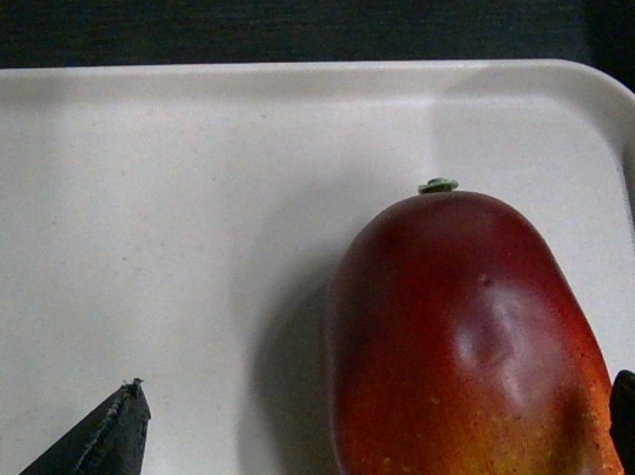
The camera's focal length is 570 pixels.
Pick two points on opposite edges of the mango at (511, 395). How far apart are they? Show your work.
True size ≈ 5.5 cm
Edge pixels: (334, 432), (607, 376)
Size in the image = √((607 - 334)² + (432 - 376)²) = 279 px
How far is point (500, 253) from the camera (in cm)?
11.4
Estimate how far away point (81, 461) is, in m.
0.078
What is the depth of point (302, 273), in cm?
15.9
